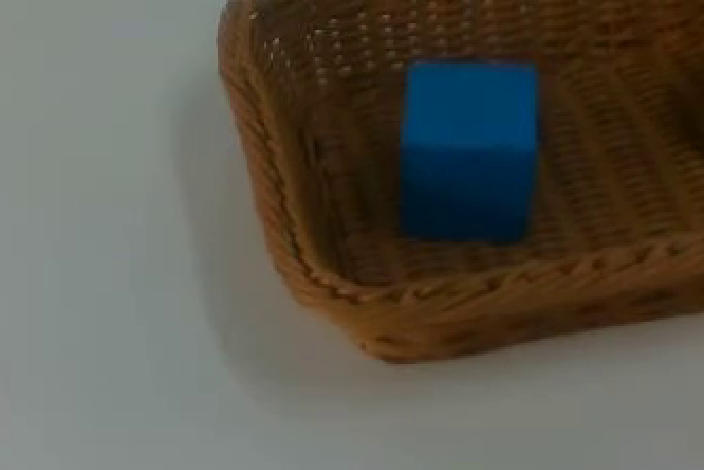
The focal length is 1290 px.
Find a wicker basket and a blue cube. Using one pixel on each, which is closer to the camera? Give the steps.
Wicker basket: at (624, 1), depth: about 57.3 cm
Blue cube: at (470, 123), depth: about 48.6 cm
Depths: 48.6 < 57.3
Answer: blue cube
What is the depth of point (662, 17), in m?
0.580
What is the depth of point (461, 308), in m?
0.434
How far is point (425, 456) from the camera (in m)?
0.467
